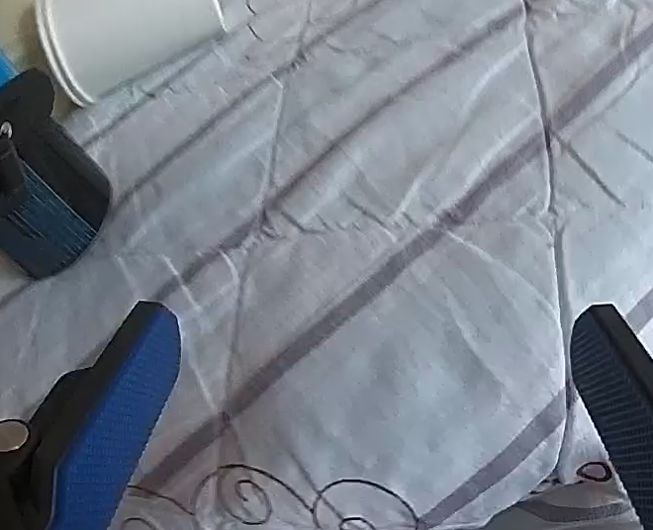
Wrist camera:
If you measured straight from the point at <267, 145> to the white paper cup at <131, 20> with a ruler, what would you get?
Looks like 11.2 cm.
Report the depth value at the white paper cup at <131, 20>.
28.5 cm, roughly.
Is the point at <133, 266> farther from the camera than the point at <640, 51>? Return a boolean.
True
I need to know which of the point at <267, 145> and the point at <501, 185> is farther from the camera.
The more distant is the point at <267, 145>.
Give the depth of the point at <228, 362> relative to the camera.
Looks like 20.2 cm.
Which one's nearer, the point at <304, 446> or the point at <502, 103>?
Closer: the point at <304, 446>
Please give distance of the point at <304, 446> from the point at <133, 266>.
Estimated: 11.1 cm.
